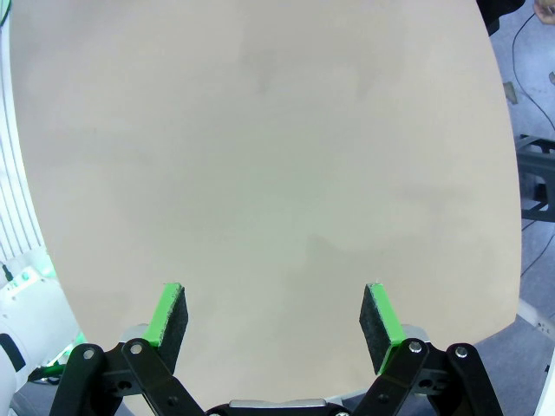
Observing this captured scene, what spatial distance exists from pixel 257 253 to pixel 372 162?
152 mm

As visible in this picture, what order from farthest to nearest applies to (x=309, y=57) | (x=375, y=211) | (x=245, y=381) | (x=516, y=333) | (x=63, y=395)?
1. (x=516, y=333)
2. (x=245, y=381)
3. (x=375, y=211)
4. (x=309, y=57)
5. (x=63, y=395)

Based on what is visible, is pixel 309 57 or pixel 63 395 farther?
pixel 309 57

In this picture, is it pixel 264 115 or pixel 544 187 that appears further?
pixel 544 187

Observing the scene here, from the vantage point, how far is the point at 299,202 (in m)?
0.314

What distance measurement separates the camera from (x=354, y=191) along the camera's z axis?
0.314 meters

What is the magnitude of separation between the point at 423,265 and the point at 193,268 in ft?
0.853

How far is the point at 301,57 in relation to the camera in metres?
0.285

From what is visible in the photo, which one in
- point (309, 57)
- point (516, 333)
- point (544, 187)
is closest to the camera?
point (309, 57)

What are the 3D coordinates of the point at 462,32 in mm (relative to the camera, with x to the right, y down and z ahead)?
(218, -216, 280)

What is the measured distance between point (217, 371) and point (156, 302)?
117 millimetres

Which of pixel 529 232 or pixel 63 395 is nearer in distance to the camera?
pixel 63 395

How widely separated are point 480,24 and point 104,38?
0.446m

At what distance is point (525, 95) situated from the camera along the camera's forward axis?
1108mm

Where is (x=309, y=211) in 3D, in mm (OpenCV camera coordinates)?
(31, -3, 316)

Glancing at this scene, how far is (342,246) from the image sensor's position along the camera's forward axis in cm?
32.5

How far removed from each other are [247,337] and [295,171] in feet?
0.646

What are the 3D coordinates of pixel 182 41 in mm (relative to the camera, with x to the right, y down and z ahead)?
(-99, -177, 276)

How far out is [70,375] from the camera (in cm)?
6.9

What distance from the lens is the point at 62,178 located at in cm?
29.7

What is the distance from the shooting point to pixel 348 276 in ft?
1.090

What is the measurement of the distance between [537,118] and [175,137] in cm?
168.3

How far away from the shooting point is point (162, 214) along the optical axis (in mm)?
311
